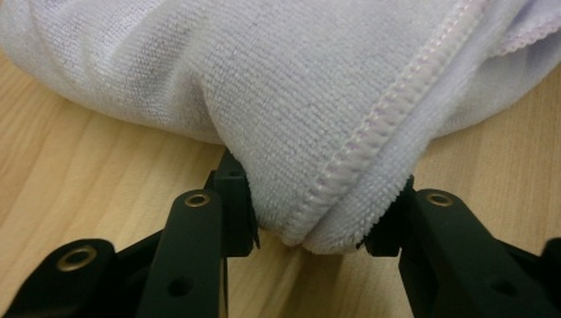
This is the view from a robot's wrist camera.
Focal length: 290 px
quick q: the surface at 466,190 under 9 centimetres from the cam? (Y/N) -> N
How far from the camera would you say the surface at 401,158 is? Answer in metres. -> 0.07 metres
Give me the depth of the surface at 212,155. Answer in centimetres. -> 12 centimetres
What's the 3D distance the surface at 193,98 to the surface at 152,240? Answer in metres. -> 0.04 metres
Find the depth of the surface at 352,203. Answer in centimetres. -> 7 centimetres
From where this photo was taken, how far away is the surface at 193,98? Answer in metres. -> 0.08 metres
